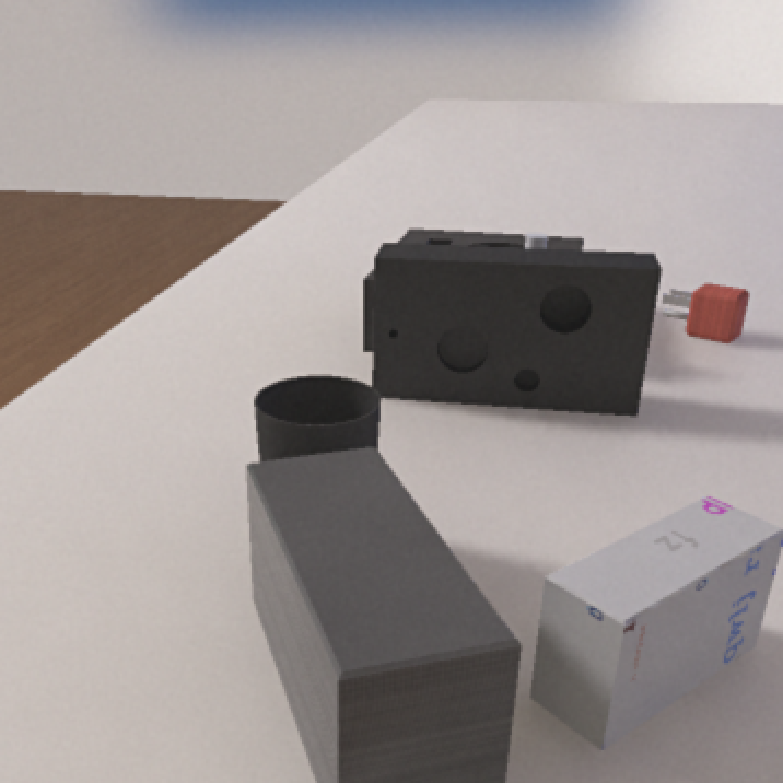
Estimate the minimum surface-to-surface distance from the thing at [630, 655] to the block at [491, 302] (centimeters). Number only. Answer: 17
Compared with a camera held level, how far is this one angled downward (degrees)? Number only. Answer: 23
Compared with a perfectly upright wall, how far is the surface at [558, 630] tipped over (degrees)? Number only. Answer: 0
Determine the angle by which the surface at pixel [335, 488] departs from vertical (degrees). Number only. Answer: 90
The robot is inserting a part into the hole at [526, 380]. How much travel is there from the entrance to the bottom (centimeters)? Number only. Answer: 1
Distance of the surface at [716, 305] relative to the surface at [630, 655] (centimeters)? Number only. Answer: 38
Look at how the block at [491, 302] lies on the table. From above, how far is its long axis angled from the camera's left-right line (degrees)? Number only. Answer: 7
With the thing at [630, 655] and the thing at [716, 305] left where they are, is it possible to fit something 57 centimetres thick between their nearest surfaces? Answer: No
